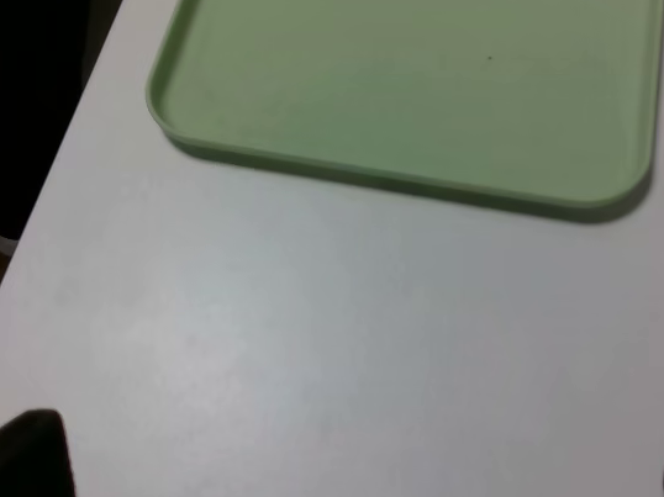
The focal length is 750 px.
how far left or right do the fingers have to go to be in line with the tray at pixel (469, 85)
(in cm)
6.7 cm to the right
How far should the end effector advance along its axis to be level with the tray in cm?
30.4 cm
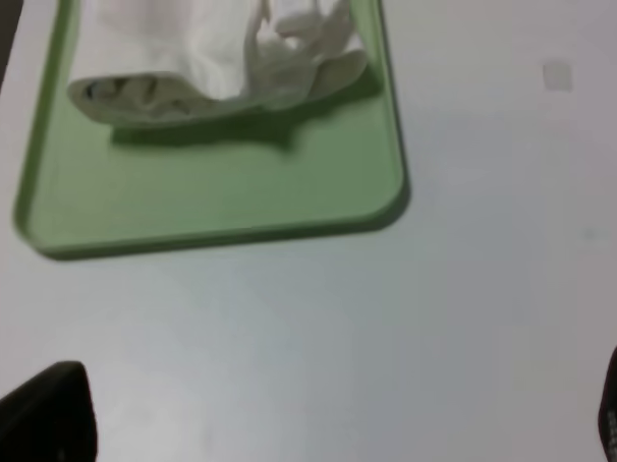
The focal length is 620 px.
how far left or right do the fingers have to go to be in line with the tray at pixel (315, 168)
(in cm)
0.7 cm to the left
How far should the end effector advance along its axis to be level with the tray at pixel (315, 168) in cm?
31.2 cm
